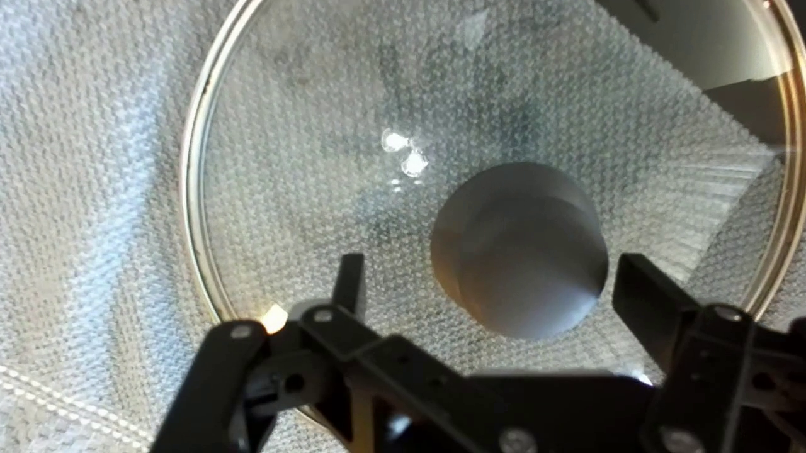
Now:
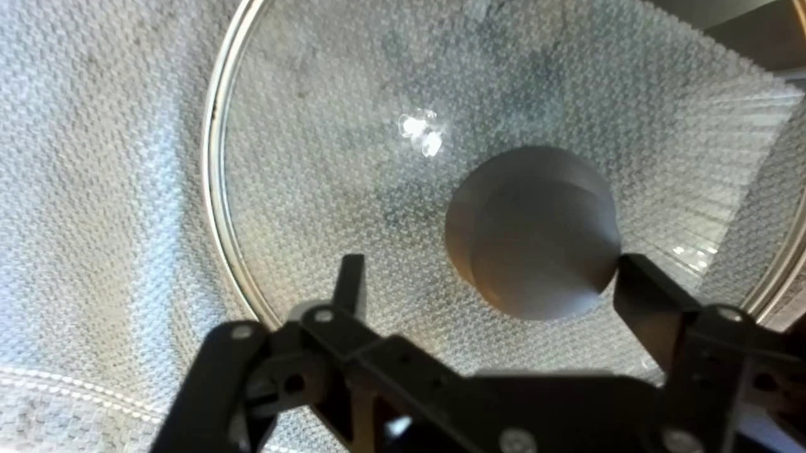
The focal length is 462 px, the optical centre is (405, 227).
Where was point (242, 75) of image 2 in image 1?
[243, 51]
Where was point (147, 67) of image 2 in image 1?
[142, 26]
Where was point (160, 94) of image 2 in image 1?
[152, 55]
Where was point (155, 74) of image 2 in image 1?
[149, 34]
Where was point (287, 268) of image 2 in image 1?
[255, 261]
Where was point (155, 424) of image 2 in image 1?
[72, 420]
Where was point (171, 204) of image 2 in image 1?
[140, 174]
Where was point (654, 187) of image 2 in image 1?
[632, 224]
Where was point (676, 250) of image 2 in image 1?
hidden
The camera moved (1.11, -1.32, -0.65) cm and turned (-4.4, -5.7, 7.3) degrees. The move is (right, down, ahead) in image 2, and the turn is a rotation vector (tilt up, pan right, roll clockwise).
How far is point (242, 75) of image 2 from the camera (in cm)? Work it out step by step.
Match in image 1: (243, 51)
Lens distortion: small
Corrected for the turn = (243, 51) rotated by (4.4, 5.7, -7.3) degrees = (266, 35)
Shift in y = 35 - 75 = -40 px
Pixels from centre = 35 - 227 = -192 px
Depth = (focal length × move down - pixels from centre × move ahead) / shift = (462 × (-1.32) - (-192) × (-0.65)) / (-40) = (-609.84 - 124.8) / (-40) = -734.64 / (-40) = 18.4 cm
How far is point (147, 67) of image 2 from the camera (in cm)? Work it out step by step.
Match in image 1: (142, 26)
Lens distortion: small
Corrected for the turn = (142, 26) rotated by (4.4, 5.7, -7.3) degrees = (168, 26)
Shift in y = 26 - 67 = -41 px
Pixels from centre = 26 - 227 = -201 px
Depth = (focal length × move down - pixels from centre × move ahead) / shift = (462 × (-1.32) - (-201) × (-0.65)) / (-41) = (-609.84 - 130.65) / (-41) = -740.49 / (-41) = 18.1 cm
